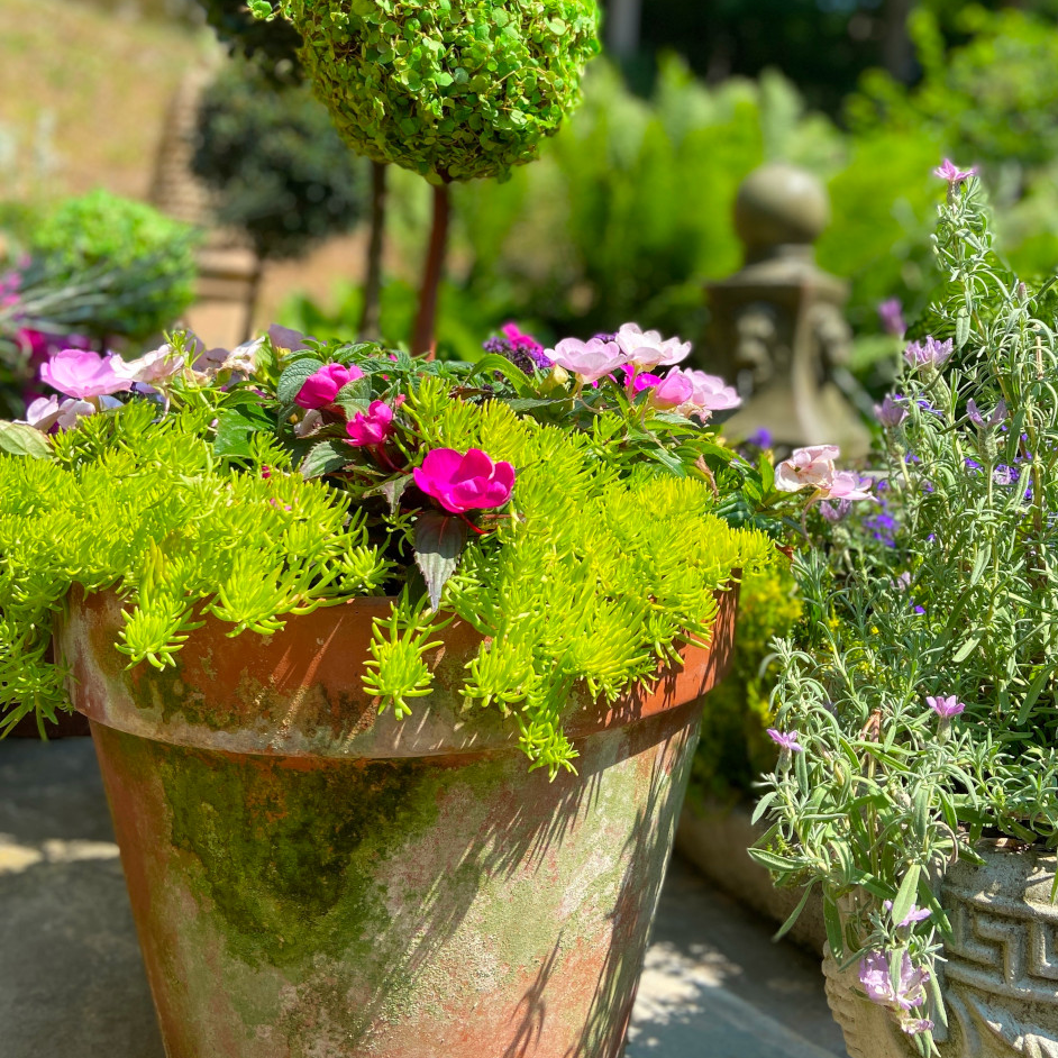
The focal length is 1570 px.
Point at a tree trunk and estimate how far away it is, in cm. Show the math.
Location: (374, 253)
Edge pixels: (367, 338), (377, 161)
Span in the image = √((377 - 367)² + (338 - 161)²) = 177 px
Actual span ≈ 19.0 cm
Distance from the camera = focal length × actual span / span in the image = 1570 × 19.0 / 177 = 168.5 cm
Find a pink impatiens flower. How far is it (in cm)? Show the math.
Location: (465, 479)
Edge pixels: (412, 473), (513, 485)
Span in the image = √((513 - 412)² + (485 - 473)²) = 102 px
Actual span ≈ 5.1 cm
Distance from the camera = focal length × actual span / span in the image = 1570 × 5.1 / 102 = 78.5 cm
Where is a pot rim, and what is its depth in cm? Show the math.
Location: (327, 684)
Edge pixels: (70, 680), (705, 694)
Span in the image = √((705 - 70)² + (694 - 680)²) = 635 px
Actual span ≈ 32.2 cm
Distance from the camera = focal length × actual span / span in the image = 1570 × 32.2 / 635 = 79.6 cm
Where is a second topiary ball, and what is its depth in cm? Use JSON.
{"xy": [445, 25], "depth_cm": 98.1}
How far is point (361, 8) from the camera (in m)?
0.967
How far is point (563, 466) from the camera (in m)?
0.833
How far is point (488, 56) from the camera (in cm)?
99.2
